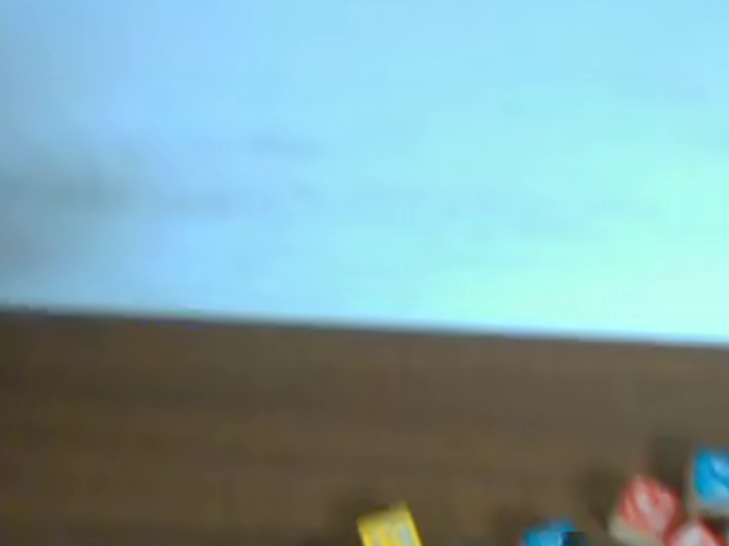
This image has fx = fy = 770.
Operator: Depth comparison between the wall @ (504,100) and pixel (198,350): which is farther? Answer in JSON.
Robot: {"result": "pixel (198,350)"}
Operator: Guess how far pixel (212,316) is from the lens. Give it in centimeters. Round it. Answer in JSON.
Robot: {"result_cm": 57}
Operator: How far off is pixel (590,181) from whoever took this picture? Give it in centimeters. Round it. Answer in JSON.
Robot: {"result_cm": 42}
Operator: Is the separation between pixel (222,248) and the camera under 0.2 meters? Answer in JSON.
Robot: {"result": false}
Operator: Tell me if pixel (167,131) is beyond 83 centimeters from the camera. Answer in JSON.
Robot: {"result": false}
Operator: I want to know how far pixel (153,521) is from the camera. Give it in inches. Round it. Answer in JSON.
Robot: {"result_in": 19}
